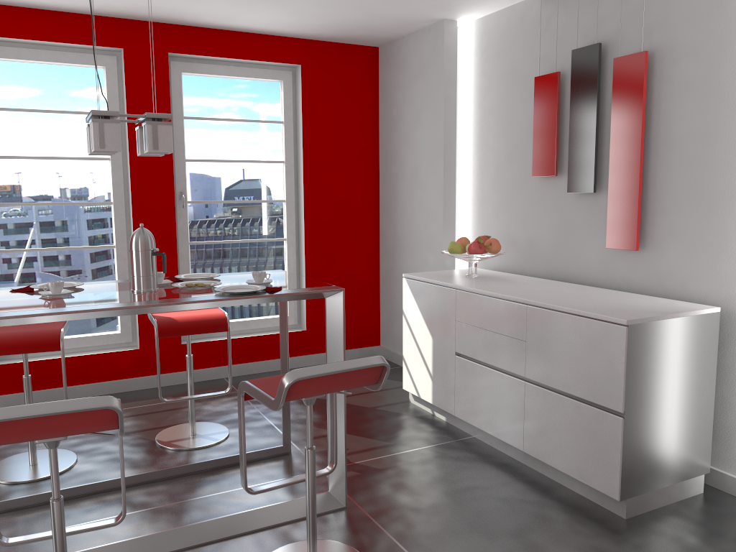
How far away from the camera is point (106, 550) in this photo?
247 centimetres

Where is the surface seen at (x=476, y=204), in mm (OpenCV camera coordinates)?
(779, -511, 4558)

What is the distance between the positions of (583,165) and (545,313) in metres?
1.03

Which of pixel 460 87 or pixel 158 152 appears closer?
pixel 158 152

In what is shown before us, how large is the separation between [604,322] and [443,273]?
1568mm

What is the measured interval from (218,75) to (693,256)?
3.48m

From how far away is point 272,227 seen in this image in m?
5.12

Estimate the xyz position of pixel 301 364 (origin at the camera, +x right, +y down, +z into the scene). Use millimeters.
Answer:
(-544, 720, 5212)

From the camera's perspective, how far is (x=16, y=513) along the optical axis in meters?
2.84

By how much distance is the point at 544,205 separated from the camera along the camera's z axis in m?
3.96

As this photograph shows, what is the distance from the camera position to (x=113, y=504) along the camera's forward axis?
9.59ft

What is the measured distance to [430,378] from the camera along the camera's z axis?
13.1 feet

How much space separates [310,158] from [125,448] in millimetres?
2586

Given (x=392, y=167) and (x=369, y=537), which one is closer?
(x=369, y=537)

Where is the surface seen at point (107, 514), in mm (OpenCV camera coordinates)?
(-1157, 1058, 2831)

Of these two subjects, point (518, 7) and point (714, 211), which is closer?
point (714, 211)

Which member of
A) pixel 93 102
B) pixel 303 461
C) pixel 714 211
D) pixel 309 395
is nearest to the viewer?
pixel 309 395

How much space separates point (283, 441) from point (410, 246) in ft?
6.79

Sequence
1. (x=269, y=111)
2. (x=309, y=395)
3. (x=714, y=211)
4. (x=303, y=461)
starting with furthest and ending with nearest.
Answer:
(x=269, y=111) > (x=303, y=461) > (x=714, y=211) > (x=309, y=395)

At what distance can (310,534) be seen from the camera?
2347 mm

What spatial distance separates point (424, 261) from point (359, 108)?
4.61 ft

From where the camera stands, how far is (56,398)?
4.38 m

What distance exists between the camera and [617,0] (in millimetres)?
3376
